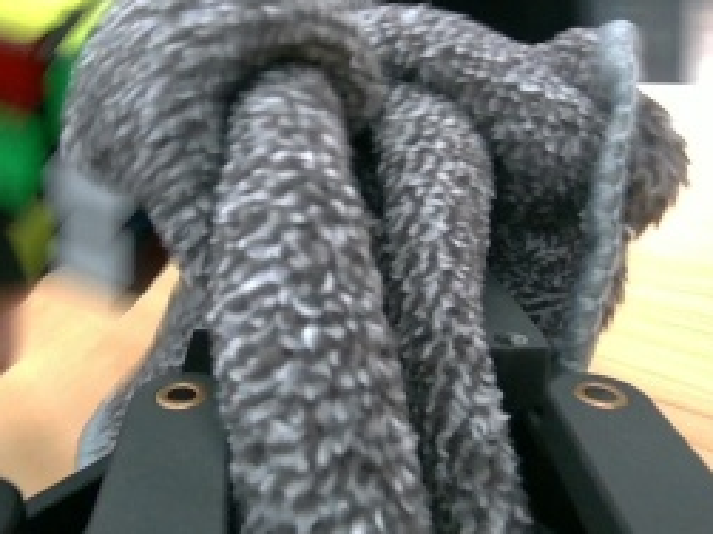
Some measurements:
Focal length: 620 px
farther target (the spot at <26, 509>, the spot at <339, 12>):
The spot at <339, 12>.
direct distance the cloth at <342, 291>–the spot at <311, 364>:
0.9 cm.
the spot at <21, 58> compared to the spot at <112, 268>, nearer:
The spot at <21, 58>.
depth of the cloth at <342, 291>:
6.8 cm.
Euclidean the spot at <339, 12>–the spot at <26, 509>:
7.4 cm.
relative depth the spot at <98, 279> wrt the spot at <401, 339>:
5.5 cm.
the spot at <311, 364> depth from viewpoint:
6.4 cm.
